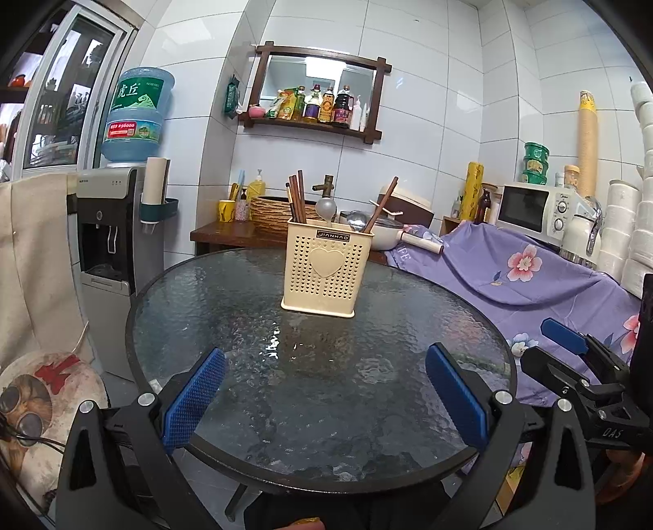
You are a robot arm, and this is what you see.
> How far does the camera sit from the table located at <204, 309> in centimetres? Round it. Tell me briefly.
39 cm or so.
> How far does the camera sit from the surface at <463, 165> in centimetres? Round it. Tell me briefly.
131 cm or so.
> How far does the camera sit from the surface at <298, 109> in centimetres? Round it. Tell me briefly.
109 cm or so.
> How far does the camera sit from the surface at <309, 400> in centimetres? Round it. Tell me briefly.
25 cm or so.
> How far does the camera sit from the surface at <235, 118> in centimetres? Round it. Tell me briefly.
108 cm or so.
